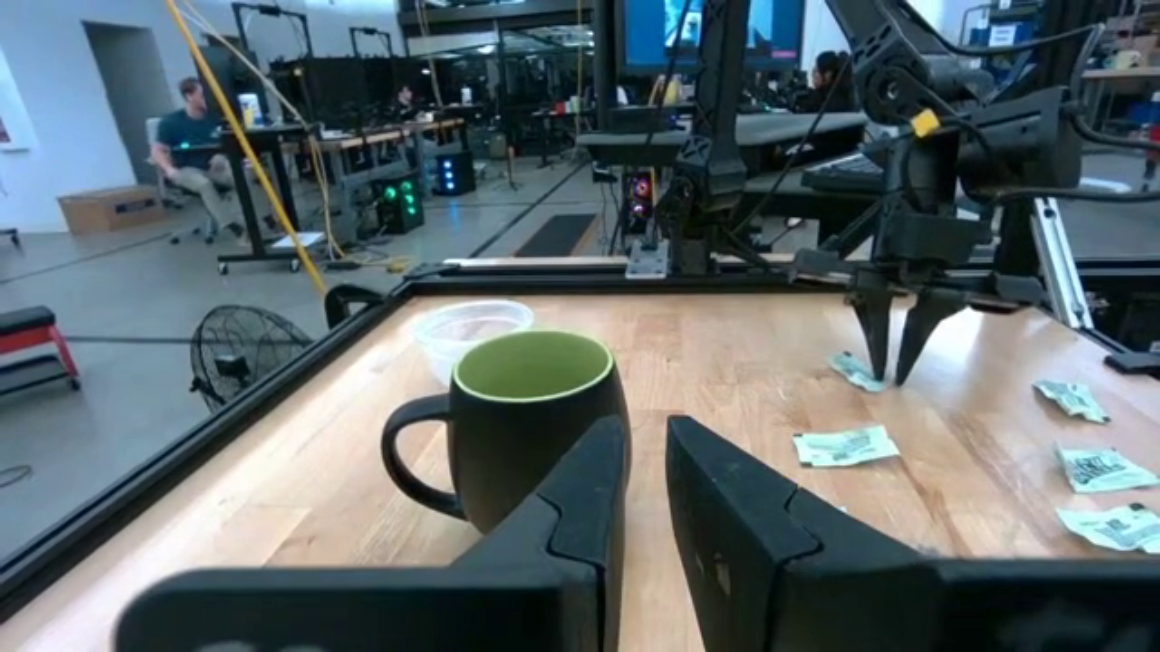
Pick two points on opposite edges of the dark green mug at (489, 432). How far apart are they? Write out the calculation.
True size ≈ 13.4 cm
Endpoints: (410, 495), (600, 344)
Size in the image = sqrt((600 - 410)^2 + (495 - 344)^2) = 243 px
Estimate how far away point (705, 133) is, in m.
0.65
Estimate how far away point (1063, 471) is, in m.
0.36
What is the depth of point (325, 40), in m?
4.21
